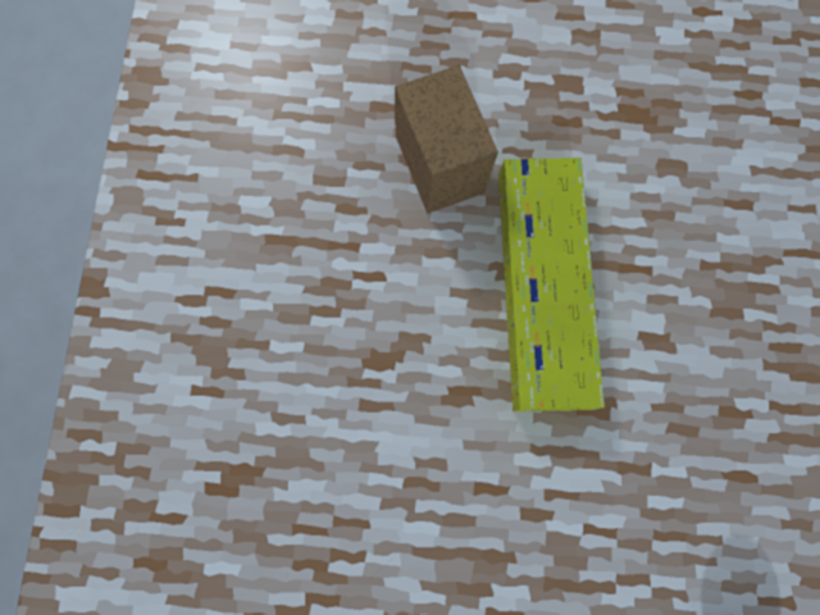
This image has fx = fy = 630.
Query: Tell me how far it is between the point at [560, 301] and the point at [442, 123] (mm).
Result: 184
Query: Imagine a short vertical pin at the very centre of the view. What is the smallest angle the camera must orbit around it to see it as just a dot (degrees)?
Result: 12
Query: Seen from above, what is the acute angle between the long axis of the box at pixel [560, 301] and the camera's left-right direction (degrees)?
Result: 88
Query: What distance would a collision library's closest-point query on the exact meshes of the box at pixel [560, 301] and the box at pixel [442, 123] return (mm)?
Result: 15
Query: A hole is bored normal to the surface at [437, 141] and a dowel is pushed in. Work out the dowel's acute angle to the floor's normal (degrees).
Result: 0
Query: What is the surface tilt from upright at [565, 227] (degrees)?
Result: 90
